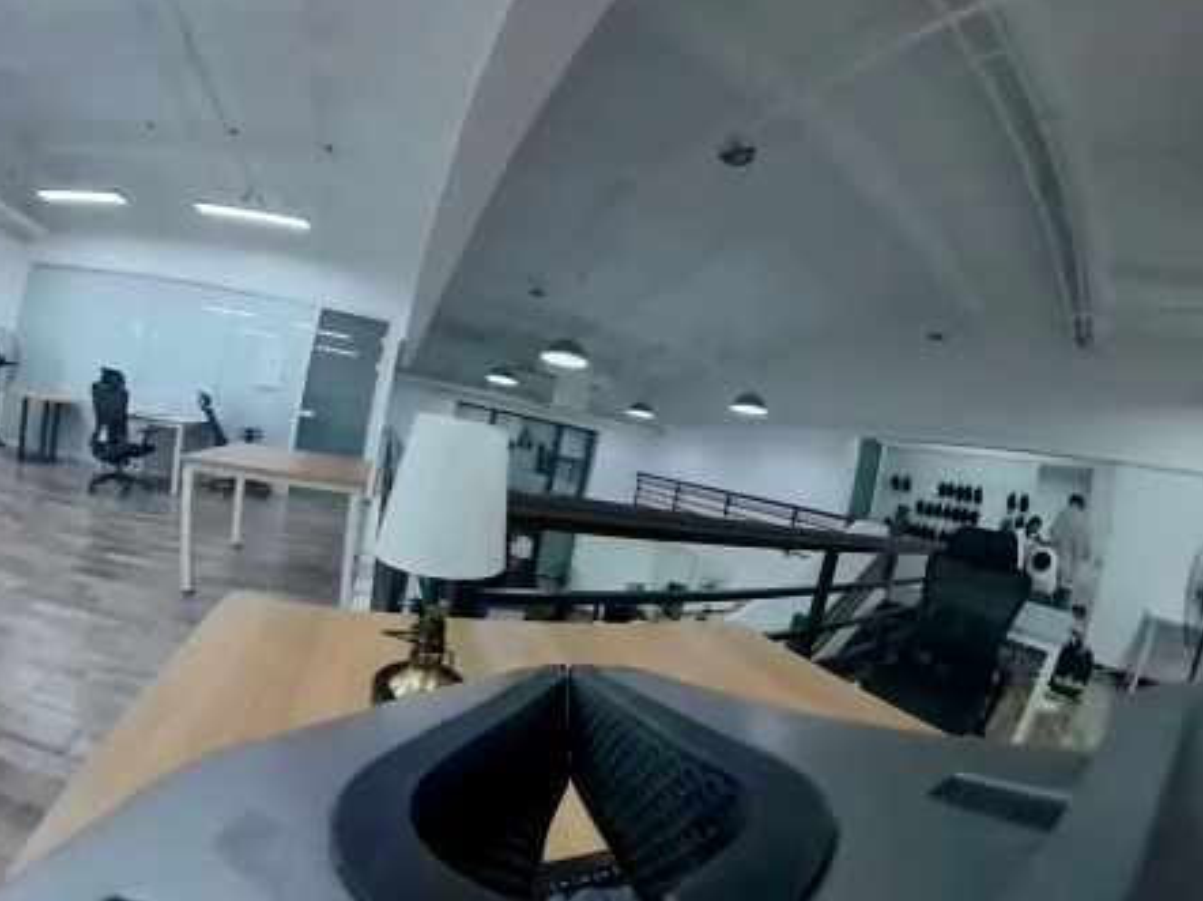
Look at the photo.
- is the white-shaded lamp at (x=445, y=529) thinner than 0.09 meters across
- no
- Please tell me the depth of the white-shaded lamp at (x=445, y=529) as seen from the camera. Roughly is fine. Answer in a sentence.
- In camera coordinates, the white-shaded lamp at (x=445, y=529) has a depth of 0.42 meters.
